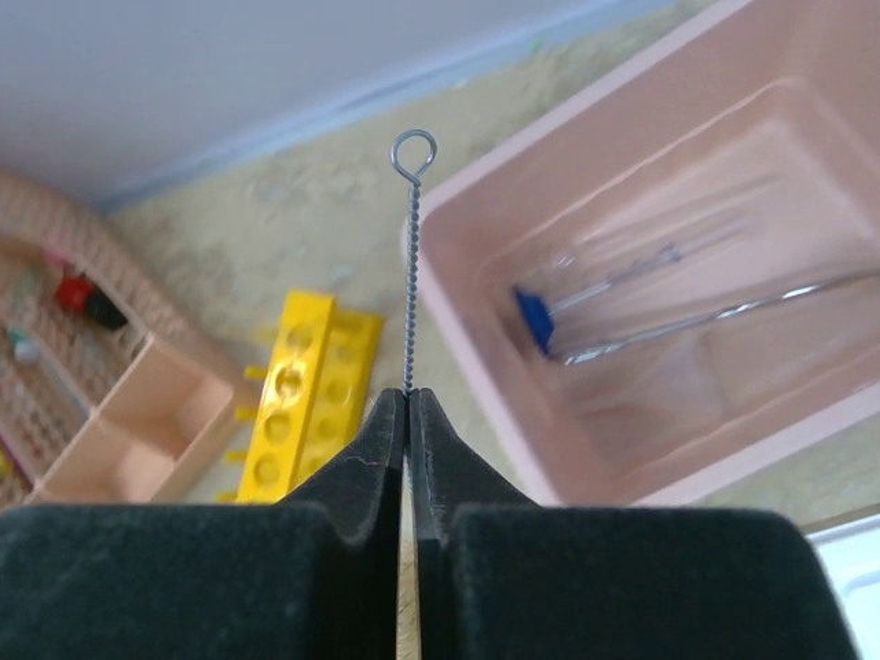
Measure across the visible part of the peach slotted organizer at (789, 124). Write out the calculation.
Physical span ≈ 21.5 cm
Edges: (650, 47), (839, 428)
Span in the image = √((839 − 650)² + (428 − 47)²) = 425 px
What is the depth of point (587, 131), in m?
0.351
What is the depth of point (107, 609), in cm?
3.1
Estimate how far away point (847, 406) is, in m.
0.266
